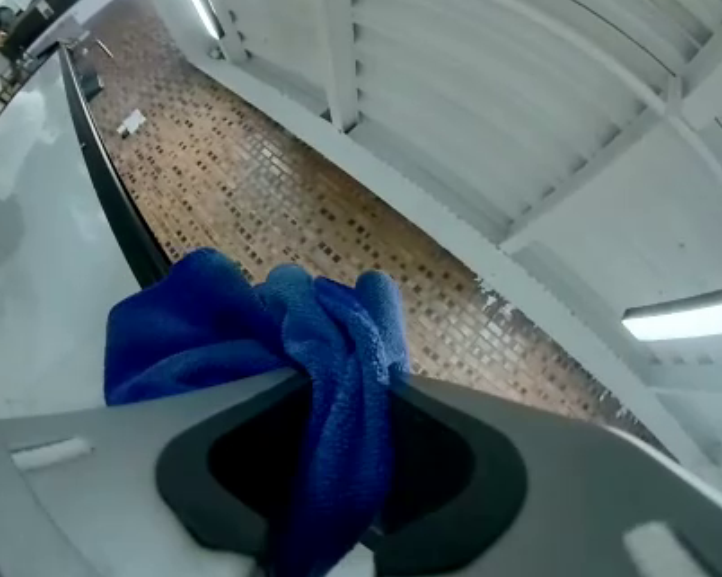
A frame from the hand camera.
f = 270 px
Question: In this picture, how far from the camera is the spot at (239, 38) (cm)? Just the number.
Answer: 168.5

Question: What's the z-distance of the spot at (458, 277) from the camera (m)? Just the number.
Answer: 1.588

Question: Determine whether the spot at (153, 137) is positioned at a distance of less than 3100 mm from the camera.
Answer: Yes

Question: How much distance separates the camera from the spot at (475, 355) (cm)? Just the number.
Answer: 151.1

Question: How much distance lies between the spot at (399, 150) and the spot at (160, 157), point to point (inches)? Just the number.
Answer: 75.8

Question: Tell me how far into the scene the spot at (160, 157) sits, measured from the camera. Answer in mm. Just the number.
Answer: 1748

